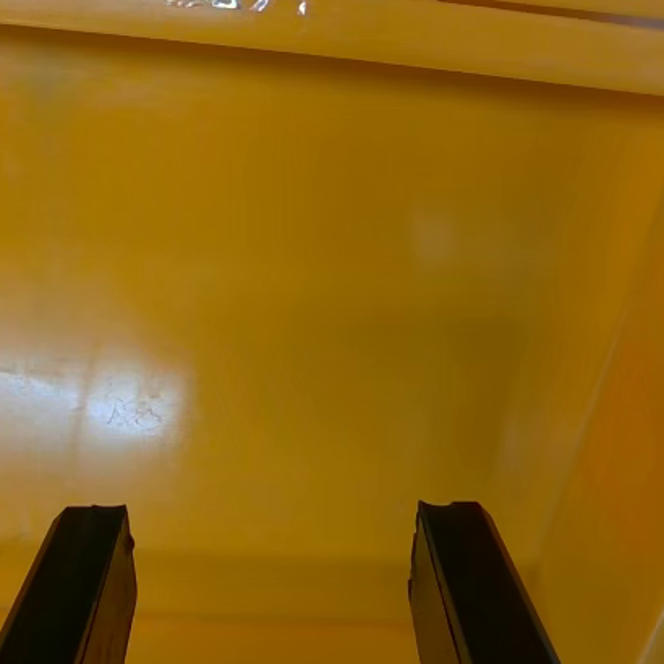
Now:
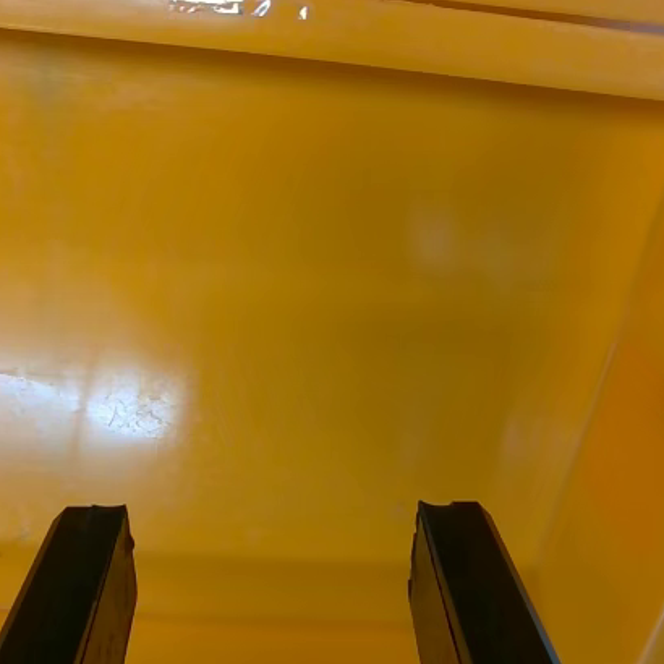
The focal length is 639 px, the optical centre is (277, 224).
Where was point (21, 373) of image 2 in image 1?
[20, 371]
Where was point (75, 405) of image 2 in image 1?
[74, 403]
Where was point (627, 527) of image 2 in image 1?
[628, 525]
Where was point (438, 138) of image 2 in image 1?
[438, 135]
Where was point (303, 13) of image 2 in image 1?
[302, 8]
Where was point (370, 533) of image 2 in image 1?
[369, 531]
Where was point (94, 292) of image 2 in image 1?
[93, 289]
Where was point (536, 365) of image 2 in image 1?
[537, 363]
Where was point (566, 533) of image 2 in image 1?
[566, 531]
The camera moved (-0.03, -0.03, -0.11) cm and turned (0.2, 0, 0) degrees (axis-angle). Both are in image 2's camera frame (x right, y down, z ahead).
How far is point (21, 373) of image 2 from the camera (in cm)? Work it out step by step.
Match in image 1: (20, 371)
Lens distortion: small
Corrected for the turn = (20, 371) rotated by (-0.2, 0, 0) degrees = (20, 373)
Shift in x = 20 - 21 = -1 px, too small to triangulate
Depth by eye ~ 24.8 cm
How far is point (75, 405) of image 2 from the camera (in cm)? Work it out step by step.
Match in image 1: (74, 403)
Lens distortion: small
Corrected for the turn = (74, 403) rotated by (-0.2, 0, 0) degrees = (74, 405)
Shift in x = 74 - 75 = -1 px, too small to triangulate
Depth by eye ~ 25.4 cm
